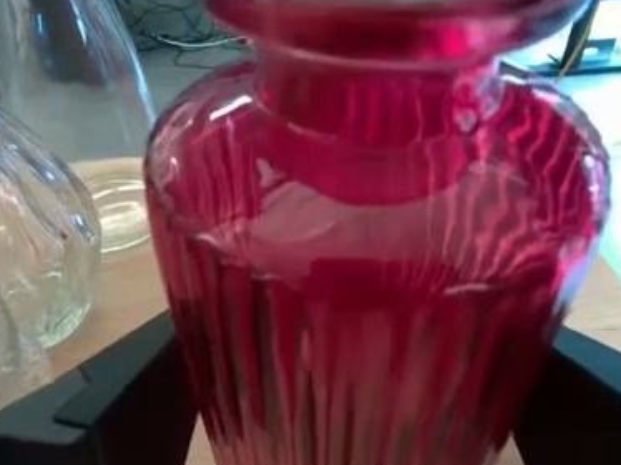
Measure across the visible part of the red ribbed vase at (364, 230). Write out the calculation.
Real span: about 5.3 cm
Edge pixels: (151, 230), (600, 230)
Span in the image = 600 - 151 = 449 px
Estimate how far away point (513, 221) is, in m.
0.060
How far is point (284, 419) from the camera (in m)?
0.068
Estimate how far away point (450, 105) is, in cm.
6.0
